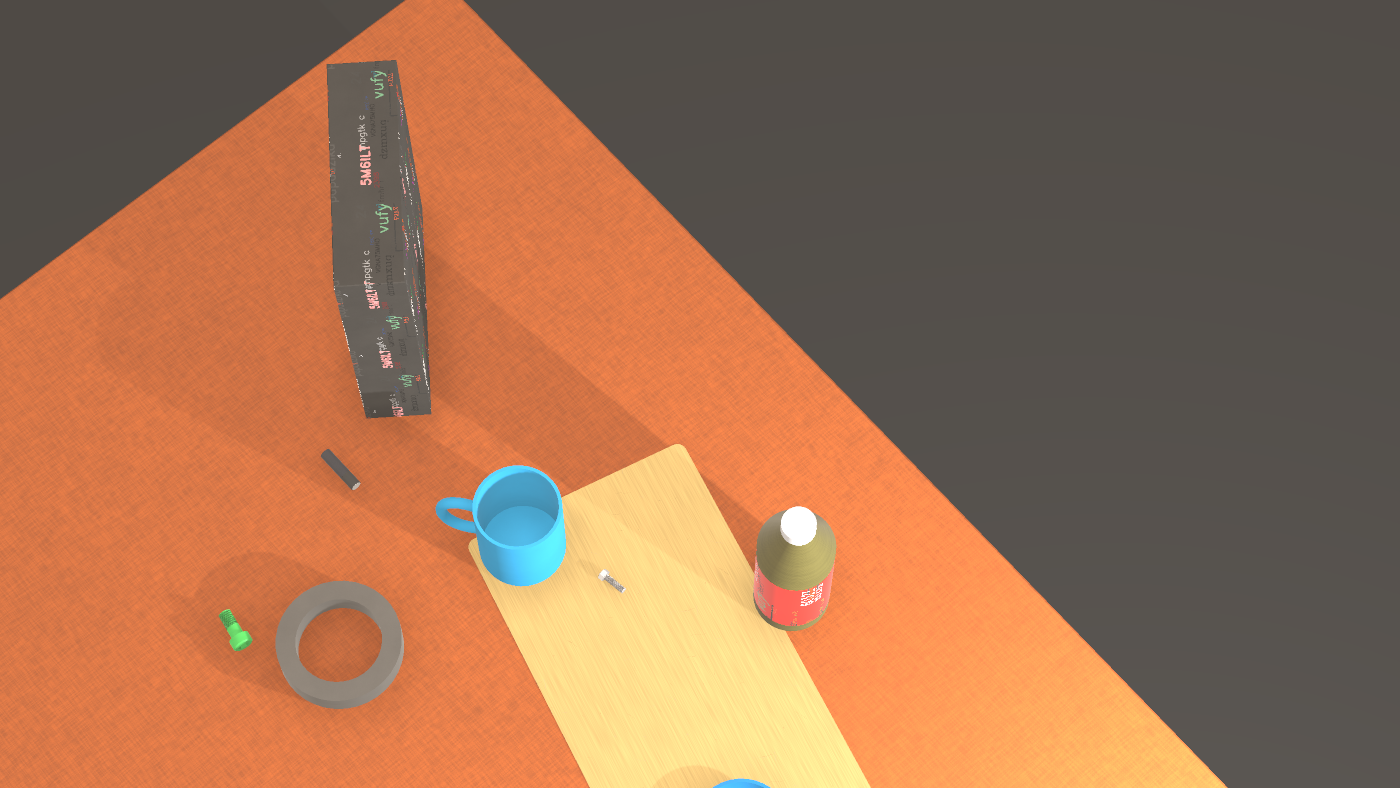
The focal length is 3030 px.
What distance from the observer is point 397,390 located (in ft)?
8.88

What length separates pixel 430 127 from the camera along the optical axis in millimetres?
2877

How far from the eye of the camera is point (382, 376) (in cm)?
267.4

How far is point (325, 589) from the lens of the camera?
2.67 m

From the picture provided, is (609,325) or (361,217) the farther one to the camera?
(609,325)

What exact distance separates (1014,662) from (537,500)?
1.467ft

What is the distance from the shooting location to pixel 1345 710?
3.54 metres

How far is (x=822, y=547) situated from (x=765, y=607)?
0.399ft

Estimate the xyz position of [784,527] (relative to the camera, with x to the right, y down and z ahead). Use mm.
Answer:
(70, 111, 2527)

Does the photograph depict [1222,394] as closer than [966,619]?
No

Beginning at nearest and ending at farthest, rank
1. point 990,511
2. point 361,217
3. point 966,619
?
point 361,217 < point 966,619 < point 990,511

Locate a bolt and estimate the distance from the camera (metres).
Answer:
[235, 631], 2.666 metres

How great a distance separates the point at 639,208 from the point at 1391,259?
1.30 meters

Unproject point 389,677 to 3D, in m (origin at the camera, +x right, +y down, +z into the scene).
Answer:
(-0.271, 0.248, 2.648)

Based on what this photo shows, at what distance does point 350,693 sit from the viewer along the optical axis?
2635 millimetres

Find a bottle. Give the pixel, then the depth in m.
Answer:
[794,569], 2.557 m

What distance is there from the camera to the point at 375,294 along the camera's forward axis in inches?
99.04

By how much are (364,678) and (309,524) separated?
16.4 cm

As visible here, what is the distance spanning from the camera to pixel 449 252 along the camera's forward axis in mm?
2826
